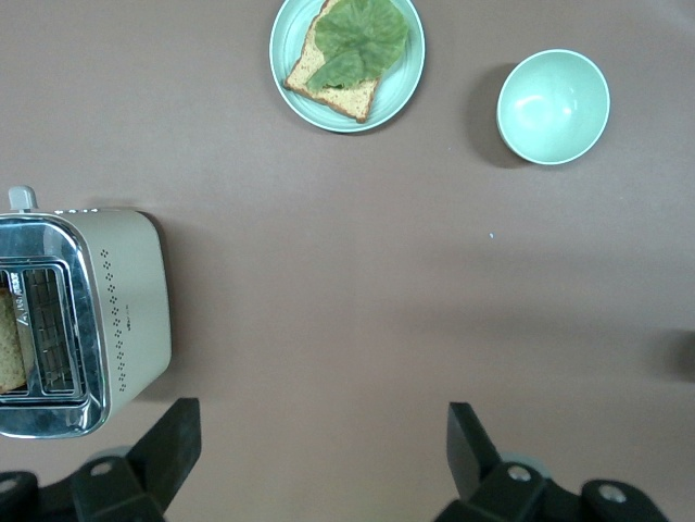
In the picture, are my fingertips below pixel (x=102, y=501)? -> no
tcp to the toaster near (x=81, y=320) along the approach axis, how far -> 290 mm
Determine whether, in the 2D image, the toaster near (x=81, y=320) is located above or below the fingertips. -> above
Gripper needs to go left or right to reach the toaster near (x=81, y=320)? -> left
